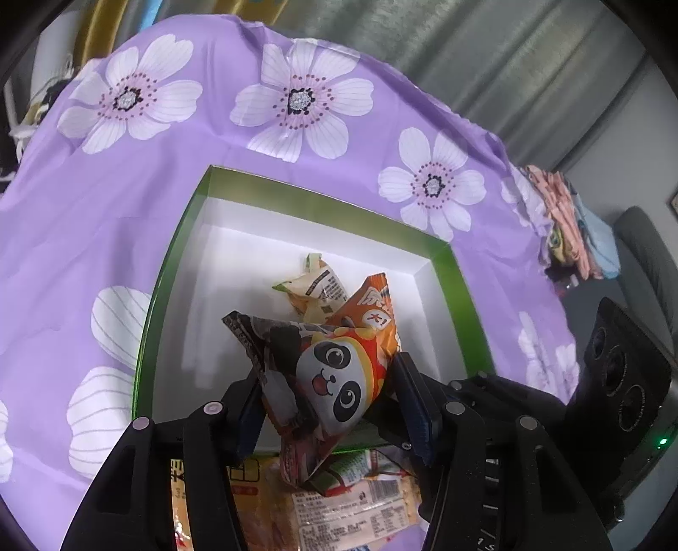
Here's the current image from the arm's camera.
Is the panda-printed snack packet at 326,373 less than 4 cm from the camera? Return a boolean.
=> False
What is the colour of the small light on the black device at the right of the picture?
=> The small light is green.
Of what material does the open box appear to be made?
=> The open box appears to be made of cardboard.
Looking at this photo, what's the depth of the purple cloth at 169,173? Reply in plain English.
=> That's 23.4 cm.
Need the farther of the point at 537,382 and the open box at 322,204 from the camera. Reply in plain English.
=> The point at 537,382 is further away.
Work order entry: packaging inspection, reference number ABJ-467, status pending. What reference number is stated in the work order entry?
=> ABJ-467
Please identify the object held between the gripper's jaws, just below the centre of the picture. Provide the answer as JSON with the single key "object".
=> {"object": "panda-printed snack packet"}
